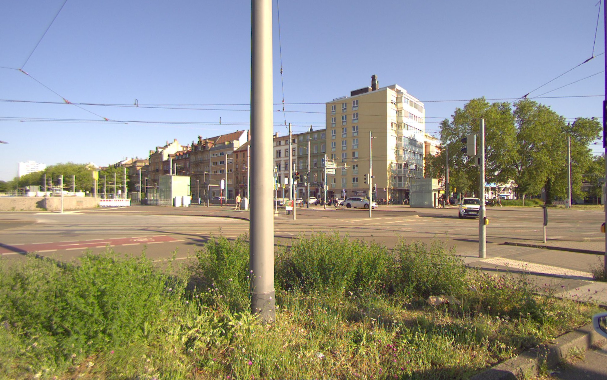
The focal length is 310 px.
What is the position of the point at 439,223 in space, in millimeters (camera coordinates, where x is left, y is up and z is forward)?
(-7327, -1638, 16991)

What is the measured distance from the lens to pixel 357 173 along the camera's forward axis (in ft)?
221

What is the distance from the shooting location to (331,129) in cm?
7200

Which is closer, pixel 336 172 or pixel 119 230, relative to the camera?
pixel 119 230

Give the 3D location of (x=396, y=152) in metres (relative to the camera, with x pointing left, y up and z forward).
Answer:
(-19.46, 8.16, 66.54)

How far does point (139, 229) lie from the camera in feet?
44.6

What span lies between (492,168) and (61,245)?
74364mm

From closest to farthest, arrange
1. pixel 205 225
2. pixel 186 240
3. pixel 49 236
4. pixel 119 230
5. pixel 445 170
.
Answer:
pixel 186 240
pixel 49 236
pixel 119 230
pixel 205 225
pixel 445 170

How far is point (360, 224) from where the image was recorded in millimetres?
16095

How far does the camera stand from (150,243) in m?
9.64

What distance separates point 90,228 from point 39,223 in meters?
5.28

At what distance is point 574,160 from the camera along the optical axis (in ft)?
189

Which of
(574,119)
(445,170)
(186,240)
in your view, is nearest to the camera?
(186,240)

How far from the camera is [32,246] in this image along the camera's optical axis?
894 centimetres

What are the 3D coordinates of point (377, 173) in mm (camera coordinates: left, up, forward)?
(-14763, 3693, 64096)

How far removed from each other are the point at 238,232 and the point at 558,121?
8210 cm

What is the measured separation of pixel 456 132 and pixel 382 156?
16379mm

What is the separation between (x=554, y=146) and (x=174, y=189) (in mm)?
64747

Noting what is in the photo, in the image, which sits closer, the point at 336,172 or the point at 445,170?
the point at 445,170

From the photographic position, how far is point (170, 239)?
34.0 feet

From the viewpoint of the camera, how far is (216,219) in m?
18.3

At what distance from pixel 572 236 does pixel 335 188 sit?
195 feet
